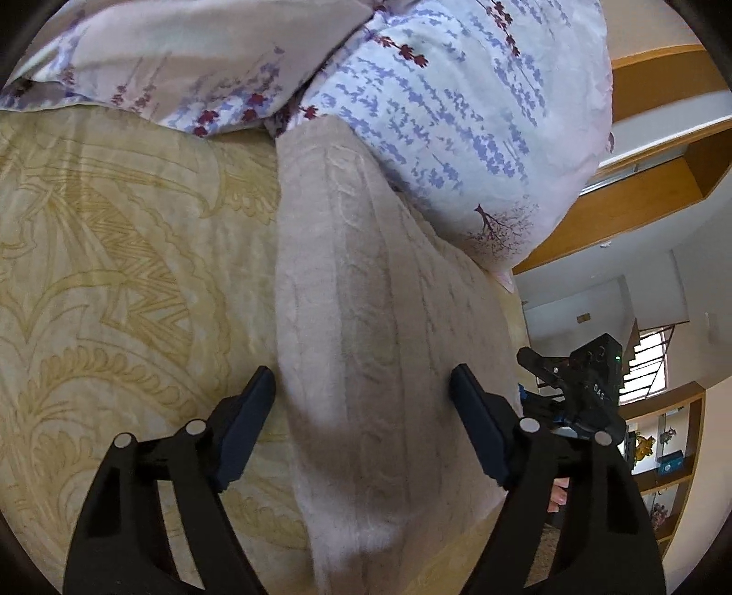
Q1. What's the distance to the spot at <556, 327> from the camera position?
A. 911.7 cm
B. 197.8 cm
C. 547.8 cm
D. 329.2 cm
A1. D

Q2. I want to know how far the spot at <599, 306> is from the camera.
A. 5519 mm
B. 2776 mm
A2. B

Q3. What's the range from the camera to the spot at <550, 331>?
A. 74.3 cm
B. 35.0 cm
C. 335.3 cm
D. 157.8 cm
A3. C

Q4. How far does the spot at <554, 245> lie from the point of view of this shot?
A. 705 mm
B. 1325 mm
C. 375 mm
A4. B

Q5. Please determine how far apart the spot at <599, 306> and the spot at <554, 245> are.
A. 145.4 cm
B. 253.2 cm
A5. B

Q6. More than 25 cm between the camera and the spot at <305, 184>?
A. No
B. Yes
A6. A

